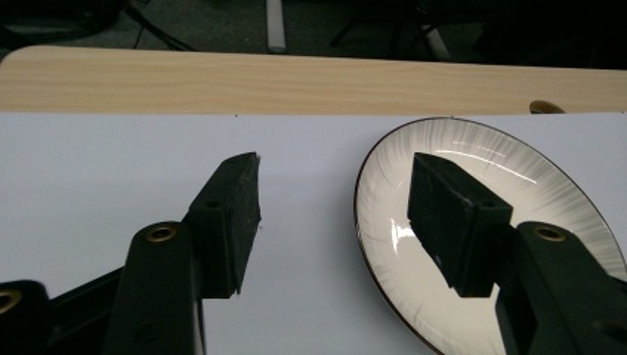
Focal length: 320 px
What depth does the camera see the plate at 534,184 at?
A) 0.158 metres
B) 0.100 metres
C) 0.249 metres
C
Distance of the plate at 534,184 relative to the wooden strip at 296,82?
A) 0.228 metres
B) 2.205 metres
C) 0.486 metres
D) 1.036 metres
A
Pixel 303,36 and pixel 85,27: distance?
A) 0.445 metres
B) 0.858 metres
B
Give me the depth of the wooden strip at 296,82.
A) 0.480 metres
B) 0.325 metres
B
